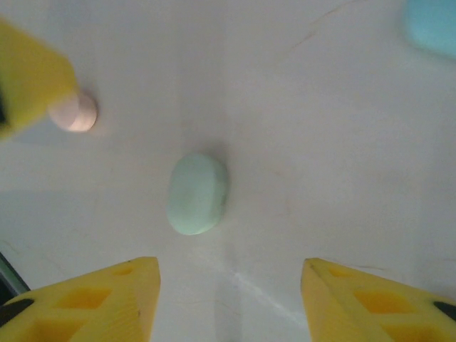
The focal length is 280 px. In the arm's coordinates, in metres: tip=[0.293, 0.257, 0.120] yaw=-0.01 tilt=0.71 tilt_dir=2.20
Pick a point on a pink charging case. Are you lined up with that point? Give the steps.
Pink charging case: pixel (75, 112)
Going straight down, the gripper lands at: (301, 233)
Gap right in the picture ≈ -0.211 m
Gap up in the picture ≈ 0.106 m
Picture right, in the arm's axes = (cos(yaw), sin(yaw)) = (cos(-0.01), sin(-0.01)) = (1.000, -0.010)
Picture up, in the arm's axes = (-sin(yaw), cos(yaw)) = (0.010, 1.000)
Move = gap right × picture right + gap up × picture up = -0.211 × (1.000, -0.010) + 0.106 × (0.010, 1.000) = (-0.210, 0.108) m
Target = tip + move = (0.293, 0.257) + (-0.210, 0.108) = (0.083, 0.365) m
Distance to move = √((-0.210)² + 0.108²) = 0.236 m
Lined up (within 0.02 m)? 0.236 ≥ 0.02, so no
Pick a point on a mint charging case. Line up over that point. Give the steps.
Mint charging case: pixel (197, 194)
Going straight down, the gripper lands at: (301, 233)
Gap right in the picture ≈ -0.074 m
Gap up in the picture ≈ 0.026 m
Picture right, in the arm's axes = (cos(yaw), sin(yaw)) = (cos(-0.01), sin(-0.01)) = (1.000, -0.010)
Picture up, in the arm's axes = (-sin(yaw), cos(yaw)) = (0.010, 1.000)
Move = gap right × picture right + gap up × picture up = -0.074 × (1.000, -0.010) + 0.026 × (0.010, 1.000) = (-0.074, 0.027) m
Target = tip + move = (0.293, 0.257) + (-0.074, 0.027) = (0.219, 0.284) m
Distance to move = √((-0.074)² + 0.027²) = 0.079 m
Lined up already (within 0.02 m)? 0.079 ≥ 0.02, so no
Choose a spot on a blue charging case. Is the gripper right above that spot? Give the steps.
Blue charging case: pixel (431, 24)
Going straight down, the gripper lands at: (301, 233)
Gap right in the picture ≈ 0.073 m
Gap up in the picture ≈ 0.111 m
Picture right, in the arm's axes = (cos(yaw), sin(yaw)) = (cos(-0.01), sin(-0.01)) = (1.000, -0.010)
Picture up, in the arm's axes = (-sin(yaw), cos(yaw)) = (0.010, 1.000)
Move = gap right × picture right + gap up × picture up = 0.073 × (1.000, -0.010) + 0.111 × (0.010, 1.000) = (0.074, 0.110) m
Target = tip + move = (0.293, 0.257) + (0.074, 0.110) = (0.367, 0.367) m
Distance to move = √(0.074² + 0.110²) = 0.133 m
Lined up (within 0.02 m)? 0.133 ≥ 0.02, so no
